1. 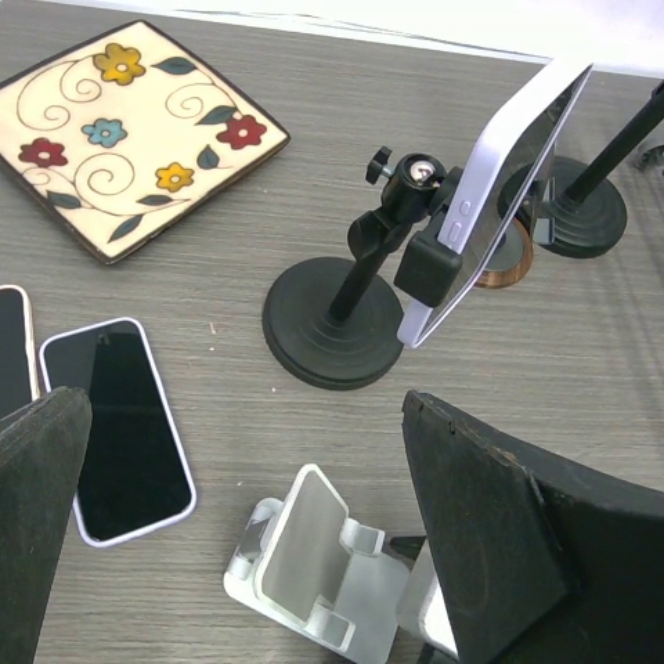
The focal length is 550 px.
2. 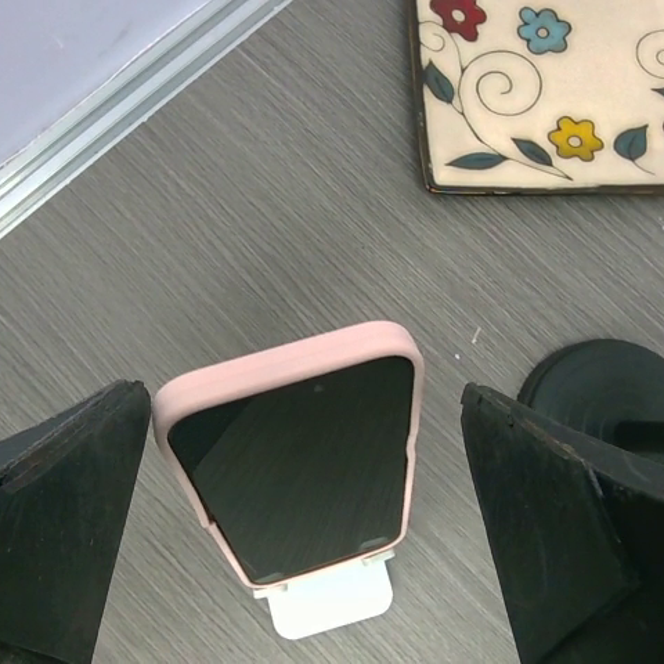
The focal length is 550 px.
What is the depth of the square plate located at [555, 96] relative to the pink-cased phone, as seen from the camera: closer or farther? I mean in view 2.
farther
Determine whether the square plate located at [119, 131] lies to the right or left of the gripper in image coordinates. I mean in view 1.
left
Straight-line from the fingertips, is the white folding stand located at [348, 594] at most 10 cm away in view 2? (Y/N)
N
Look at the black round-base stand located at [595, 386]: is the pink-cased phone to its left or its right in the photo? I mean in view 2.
left
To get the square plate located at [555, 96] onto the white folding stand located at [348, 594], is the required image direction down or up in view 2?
down
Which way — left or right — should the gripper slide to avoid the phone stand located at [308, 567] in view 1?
left
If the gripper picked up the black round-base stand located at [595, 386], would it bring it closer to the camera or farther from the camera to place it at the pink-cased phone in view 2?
closer
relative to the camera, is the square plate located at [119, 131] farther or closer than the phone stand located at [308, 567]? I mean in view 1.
farther
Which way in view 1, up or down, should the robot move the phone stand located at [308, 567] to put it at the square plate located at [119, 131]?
up
